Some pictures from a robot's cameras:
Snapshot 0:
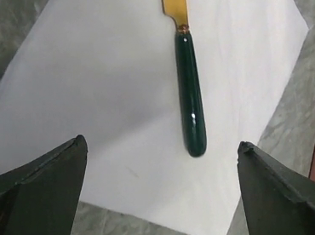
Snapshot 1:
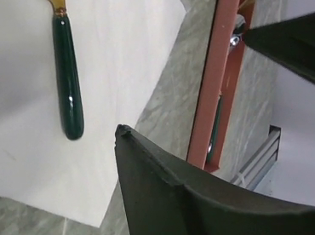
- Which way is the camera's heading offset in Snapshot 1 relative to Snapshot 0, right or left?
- right
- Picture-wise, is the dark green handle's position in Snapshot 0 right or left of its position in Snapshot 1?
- right
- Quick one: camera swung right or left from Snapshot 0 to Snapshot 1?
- right
